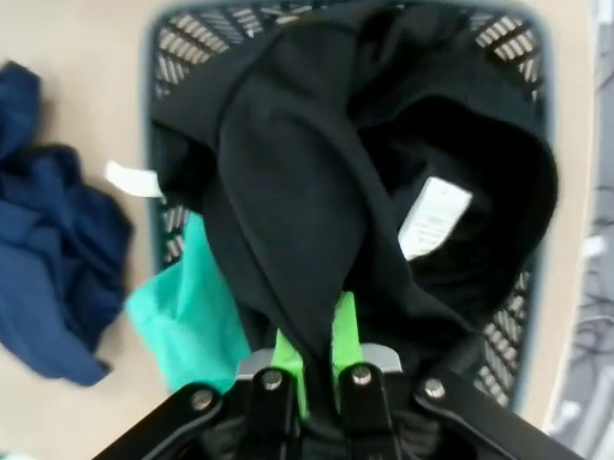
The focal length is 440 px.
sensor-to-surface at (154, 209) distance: 227 mm.
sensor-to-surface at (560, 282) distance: 346 mm.
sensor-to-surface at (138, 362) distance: 395 mm.
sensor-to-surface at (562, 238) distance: 337 mm.
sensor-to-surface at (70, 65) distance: 335 mm.
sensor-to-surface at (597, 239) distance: 1197 mm.
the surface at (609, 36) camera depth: 1058 mm.
